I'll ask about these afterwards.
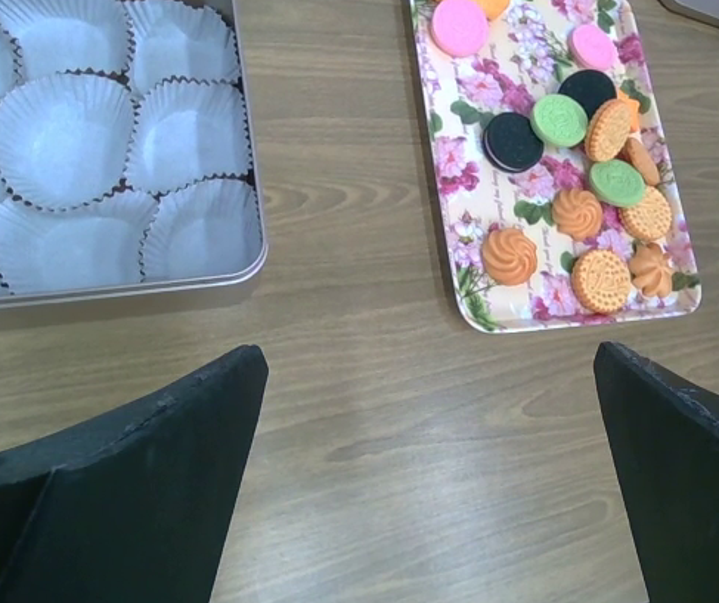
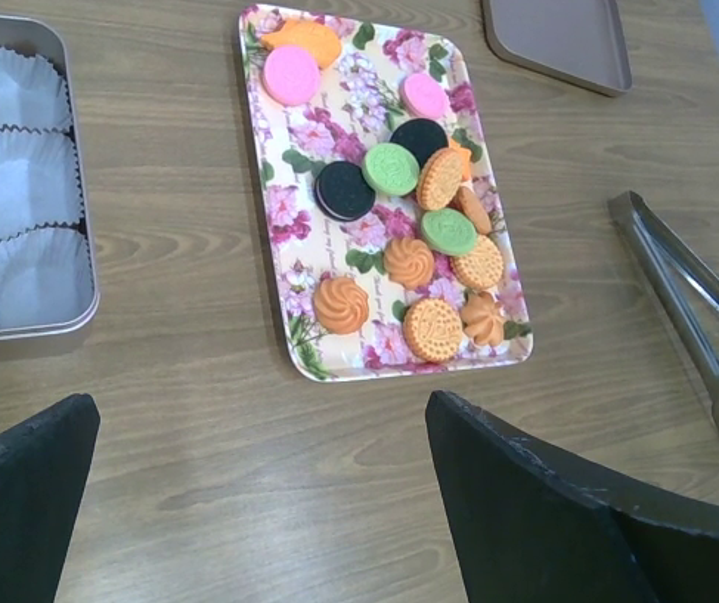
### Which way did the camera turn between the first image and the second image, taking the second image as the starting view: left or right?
left

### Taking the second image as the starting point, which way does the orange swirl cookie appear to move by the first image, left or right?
right

